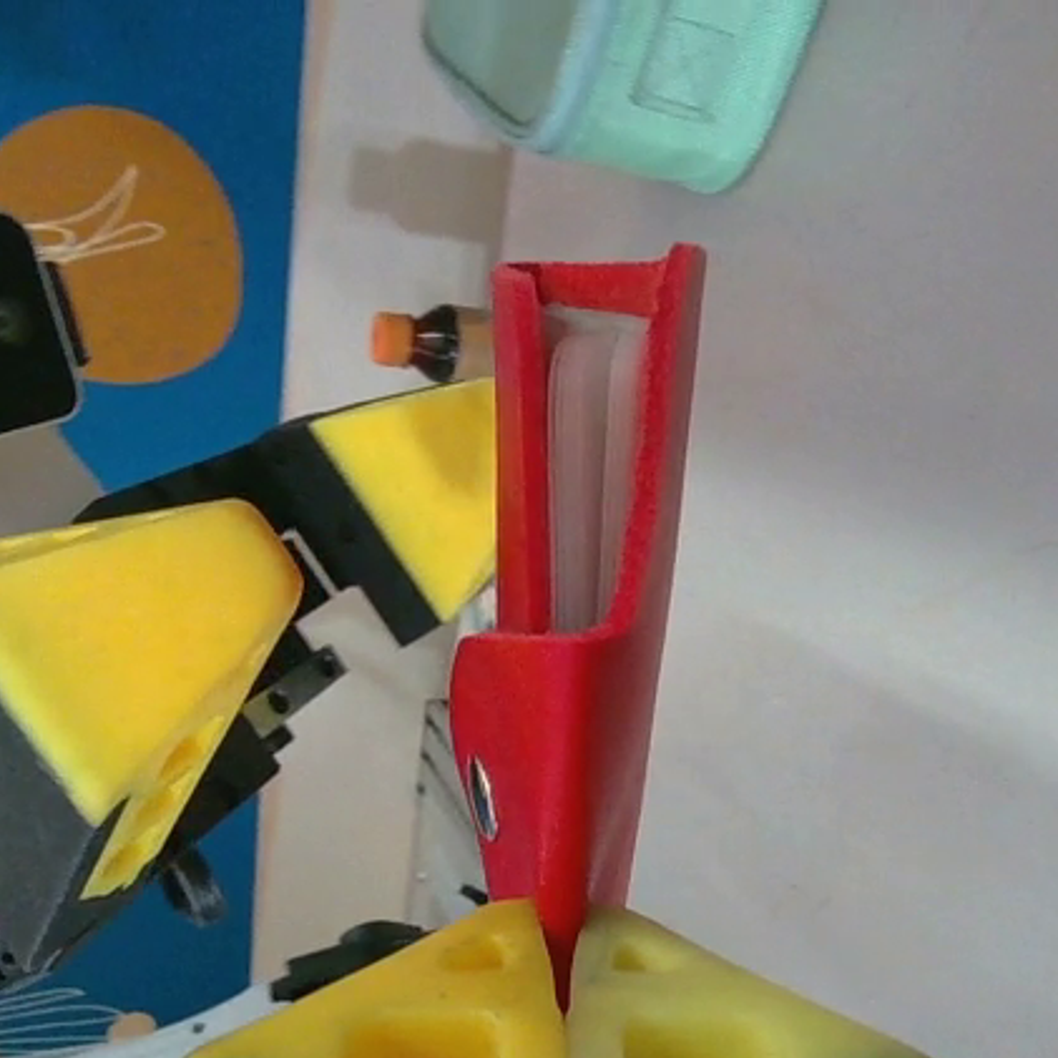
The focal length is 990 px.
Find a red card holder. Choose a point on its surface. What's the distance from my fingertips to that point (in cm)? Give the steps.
Where the fingertips would meet: at (564, 956), depth: about 9.4 cm
Red card holder: at (551, 709), depth: about 8.1 cm
Forward = object depth - fingertip depth = 8.1 - 9.4 = -1.3 cm
Right of the fingertips: about -0.1 cm
Down from the fingertips: about -2.5 cm
Total distance = sqrt(forward^2 + right^2 + down^2) = sqrt((-1.3)^2 + (-0.1)^2 + (-2.5)^2) = 2.8 cm
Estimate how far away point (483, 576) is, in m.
0.233
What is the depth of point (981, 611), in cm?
28.4
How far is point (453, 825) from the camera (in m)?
0.715
